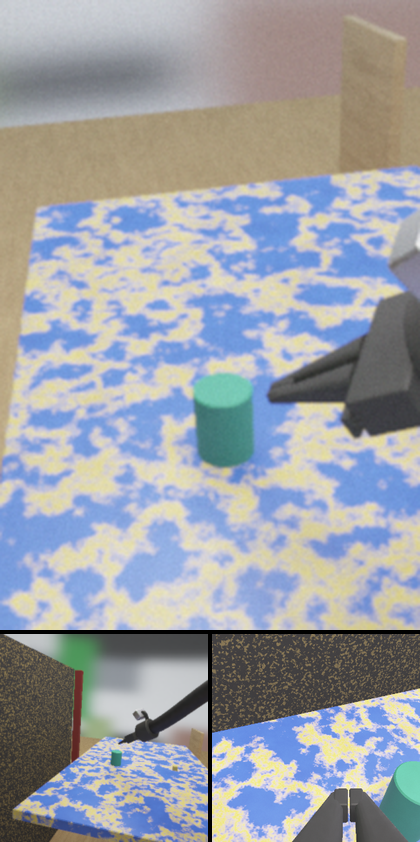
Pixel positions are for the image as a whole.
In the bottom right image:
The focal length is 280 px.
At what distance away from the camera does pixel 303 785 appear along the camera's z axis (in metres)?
0.310

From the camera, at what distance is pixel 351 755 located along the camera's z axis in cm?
35.2

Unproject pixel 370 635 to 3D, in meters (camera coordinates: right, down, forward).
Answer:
(0.151, -0.281, 0.764)

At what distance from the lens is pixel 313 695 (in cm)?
81.8

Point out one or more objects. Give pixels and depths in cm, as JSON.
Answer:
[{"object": "cylinder", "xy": [415, 798], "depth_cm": 22.7}]

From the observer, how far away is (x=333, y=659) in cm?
76.4

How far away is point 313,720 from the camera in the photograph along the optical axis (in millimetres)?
394

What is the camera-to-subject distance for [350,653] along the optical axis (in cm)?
77.6

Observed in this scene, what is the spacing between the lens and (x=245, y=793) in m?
0.298

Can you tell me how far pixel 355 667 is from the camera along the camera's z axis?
0.818 metres
